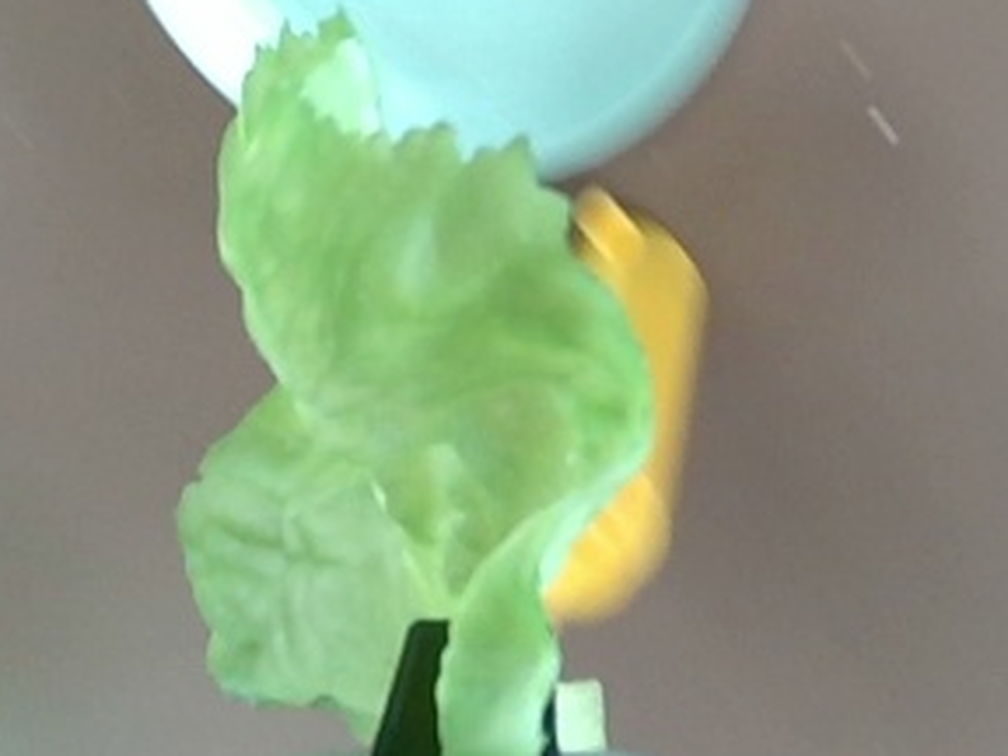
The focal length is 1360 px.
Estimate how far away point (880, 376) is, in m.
0.459
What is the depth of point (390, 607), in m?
0.149
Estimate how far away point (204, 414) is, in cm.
50.6
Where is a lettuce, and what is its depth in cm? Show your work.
Pixel: (456, 414)
Endpoints: (290, 702), (488, 152)
Apparent size = √((488 - 290)² + (702 - 152)²) = 585 px
Real size ≈ 6.8 cm
Depth = focal length × real size / apparent size = 1360 × 6.8 / 585 = 15.8 cm
